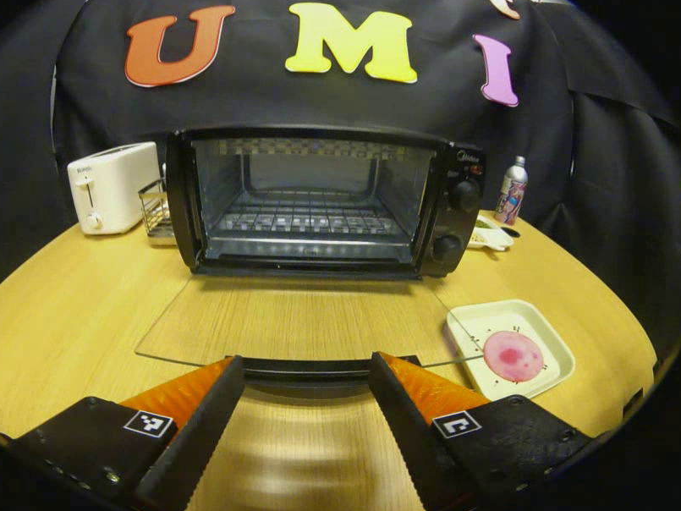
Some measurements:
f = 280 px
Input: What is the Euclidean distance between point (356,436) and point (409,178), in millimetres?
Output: Around 308 millimetres.
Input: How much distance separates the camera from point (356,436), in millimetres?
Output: Around 157 millimetres.
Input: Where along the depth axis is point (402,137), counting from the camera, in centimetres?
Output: Around 22.7 centimetres.
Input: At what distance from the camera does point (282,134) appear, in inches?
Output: Around 8.3 inches.
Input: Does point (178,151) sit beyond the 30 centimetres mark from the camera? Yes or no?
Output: No.
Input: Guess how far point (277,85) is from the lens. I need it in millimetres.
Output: Around 483 millimetres.
